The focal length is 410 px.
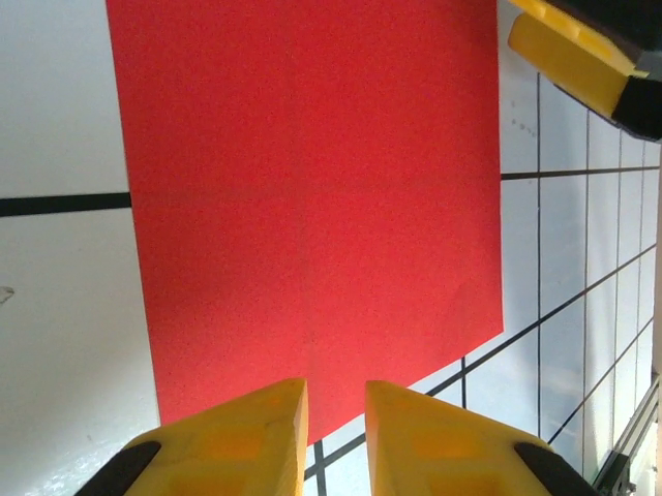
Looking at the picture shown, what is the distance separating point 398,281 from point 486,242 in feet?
0.253

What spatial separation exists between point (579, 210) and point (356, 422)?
269 mm

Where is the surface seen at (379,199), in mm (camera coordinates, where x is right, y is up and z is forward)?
(20, 20, 162)

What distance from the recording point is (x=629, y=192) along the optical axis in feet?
1.398

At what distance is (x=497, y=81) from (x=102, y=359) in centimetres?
22.4

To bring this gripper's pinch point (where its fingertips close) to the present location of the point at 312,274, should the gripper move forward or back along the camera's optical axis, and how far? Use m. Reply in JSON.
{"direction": "forward", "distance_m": 0.048}

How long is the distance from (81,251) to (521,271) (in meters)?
0.242

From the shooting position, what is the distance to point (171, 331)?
10.9 centimetres

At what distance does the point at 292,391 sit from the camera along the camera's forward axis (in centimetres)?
8.3

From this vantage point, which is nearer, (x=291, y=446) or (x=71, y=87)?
(x=291, y=446)

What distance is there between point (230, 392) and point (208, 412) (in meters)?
0.051

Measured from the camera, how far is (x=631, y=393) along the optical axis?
19.21 inches

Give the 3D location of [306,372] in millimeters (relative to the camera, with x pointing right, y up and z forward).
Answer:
(-8, -43, 143)

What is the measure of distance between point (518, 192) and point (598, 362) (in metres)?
0.242

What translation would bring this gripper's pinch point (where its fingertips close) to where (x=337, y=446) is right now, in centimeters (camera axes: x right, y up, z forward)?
(0.2, -4.1, 6.2)

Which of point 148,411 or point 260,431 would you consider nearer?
point 260,431

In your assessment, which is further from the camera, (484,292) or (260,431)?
(484,292)

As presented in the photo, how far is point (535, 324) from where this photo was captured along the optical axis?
275 mm

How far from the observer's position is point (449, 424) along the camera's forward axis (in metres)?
0.071

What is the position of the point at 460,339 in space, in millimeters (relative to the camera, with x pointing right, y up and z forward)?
(68, -46, 211)

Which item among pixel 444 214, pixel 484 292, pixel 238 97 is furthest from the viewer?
pixel 484 292

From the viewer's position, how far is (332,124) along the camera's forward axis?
143 mm

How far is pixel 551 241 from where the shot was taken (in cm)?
28.7

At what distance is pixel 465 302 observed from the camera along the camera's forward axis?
0.696 ft

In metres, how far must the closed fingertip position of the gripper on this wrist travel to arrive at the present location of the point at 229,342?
0.042

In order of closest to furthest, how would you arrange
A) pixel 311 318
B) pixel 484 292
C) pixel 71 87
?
pixel 71 87 < pixel 311 318 < pixel 484 292

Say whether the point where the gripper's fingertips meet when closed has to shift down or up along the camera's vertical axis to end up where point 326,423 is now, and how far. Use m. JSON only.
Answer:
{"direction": "down", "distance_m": 0.030}
